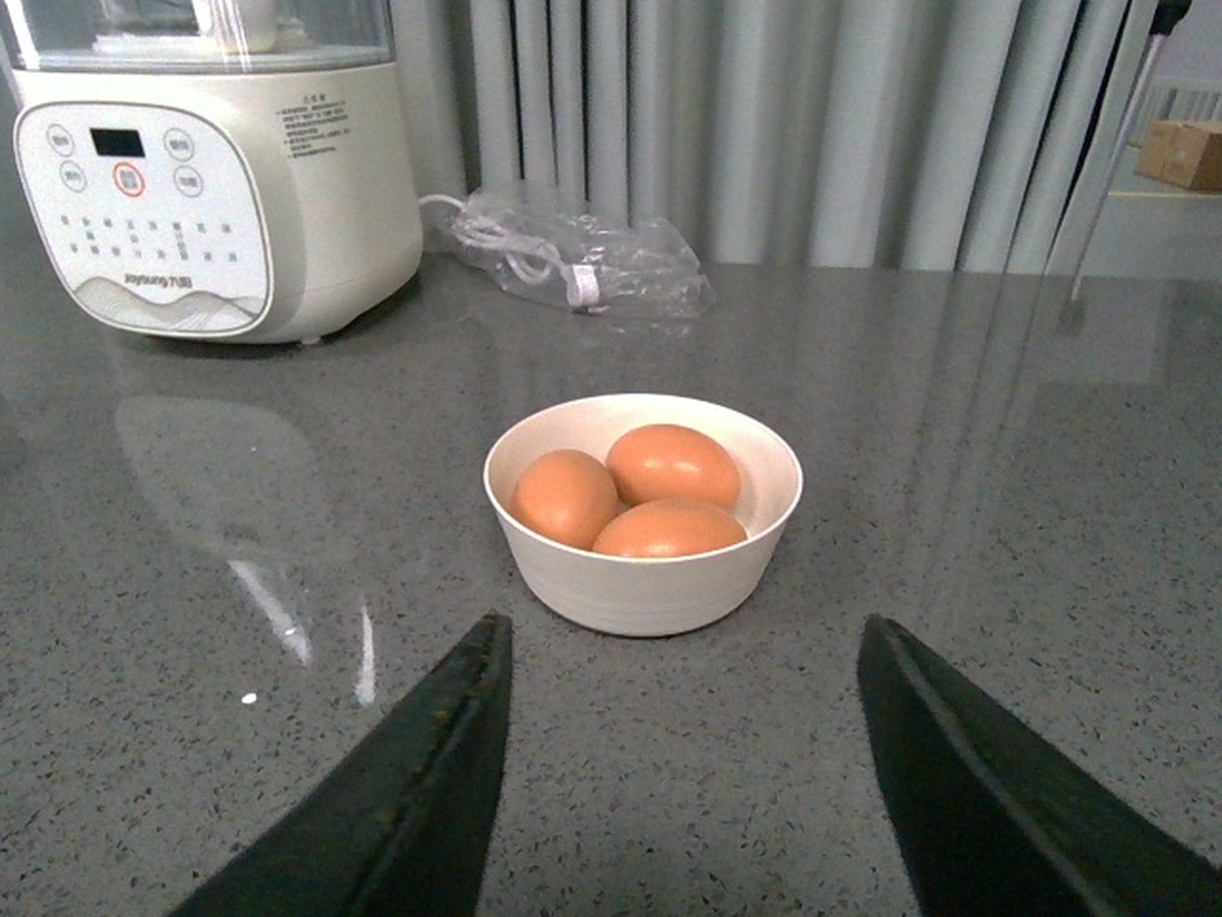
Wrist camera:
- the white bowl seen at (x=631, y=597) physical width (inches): 4.3
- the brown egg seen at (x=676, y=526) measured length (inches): 1.9
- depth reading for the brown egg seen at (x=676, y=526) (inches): 10.1
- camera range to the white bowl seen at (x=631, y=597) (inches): 9.8
